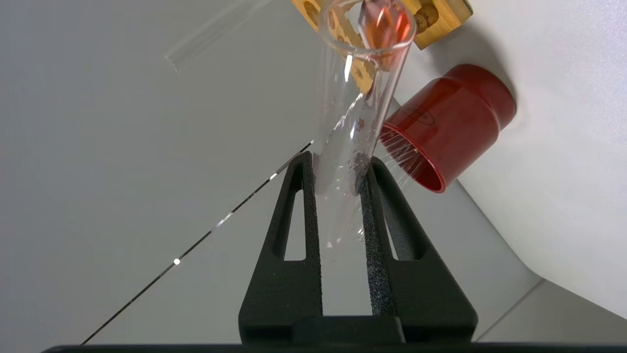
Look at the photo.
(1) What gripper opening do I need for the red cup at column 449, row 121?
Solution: Close to 73 millimetres.
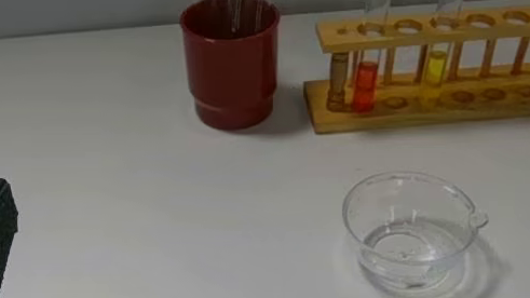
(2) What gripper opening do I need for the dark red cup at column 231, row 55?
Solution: Close to 72 millimetres.
